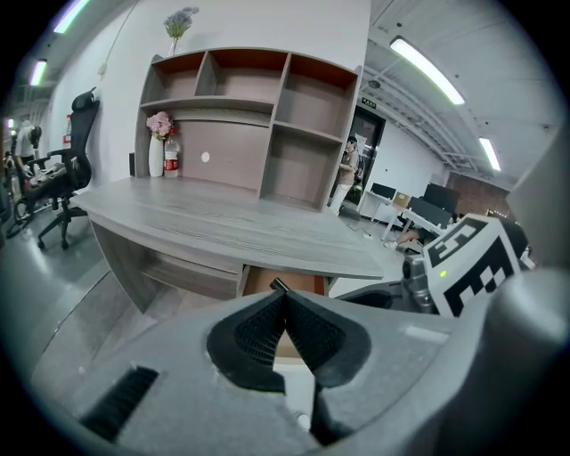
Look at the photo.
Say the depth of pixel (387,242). 2.28 metres from the camera.
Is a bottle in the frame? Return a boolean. true
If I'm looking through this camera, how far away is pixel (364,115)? Roughly 2.50 metres from the viewpoint.
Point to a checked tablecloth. I don't see the checked tablecloth anywhere in the frame.
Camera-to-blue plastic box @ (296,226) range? No blue plastic box in view, so I can't say.
